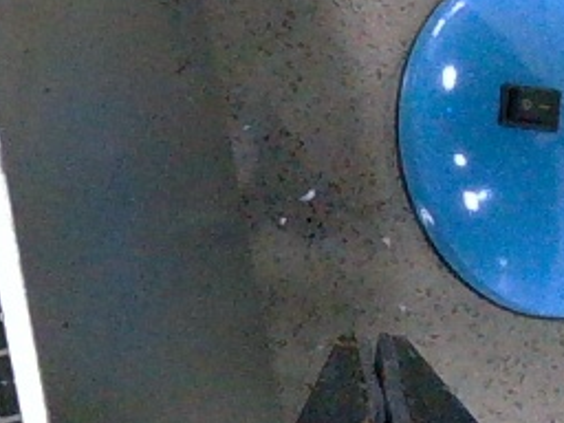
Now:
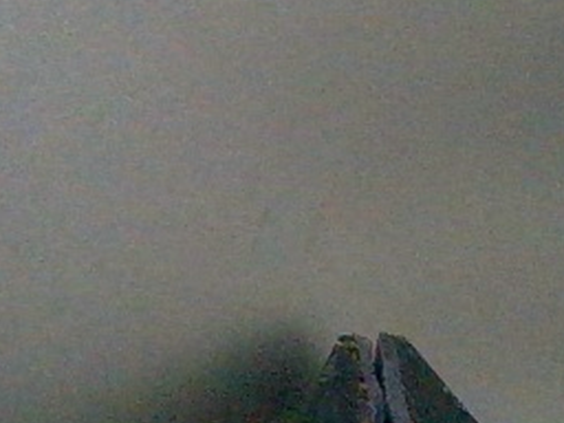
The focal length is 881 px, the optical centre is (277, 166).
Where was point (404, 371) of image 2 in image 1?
on the gripper
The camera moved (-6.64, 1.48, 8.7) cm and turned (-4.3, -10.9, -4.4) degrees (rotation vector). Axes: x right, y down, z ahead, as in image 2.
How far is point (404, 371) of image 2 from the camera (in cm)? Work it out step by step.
Same point in image 1: it moves with the camera, so can't triangulate
Depth by eye: about 8.6 cm
